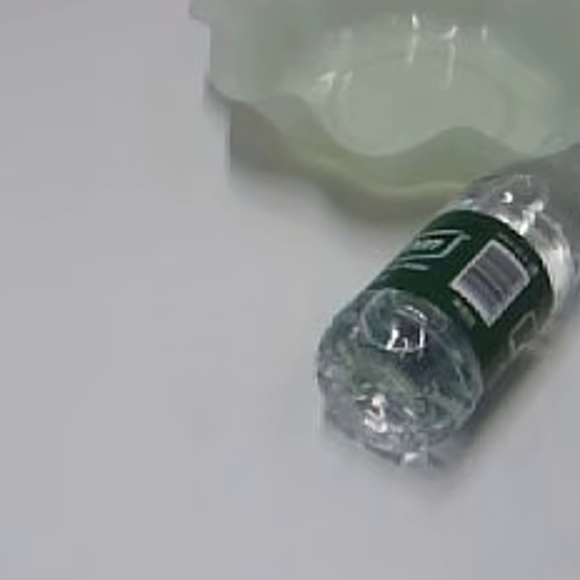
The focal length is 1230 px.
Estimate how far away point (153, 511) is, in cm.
43.6
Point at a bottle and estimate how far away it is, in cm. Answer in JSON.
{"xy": [408, 358], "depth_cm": 41.9}
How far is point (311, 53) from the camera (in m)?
0.625
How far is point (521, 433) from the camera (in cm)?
46.0
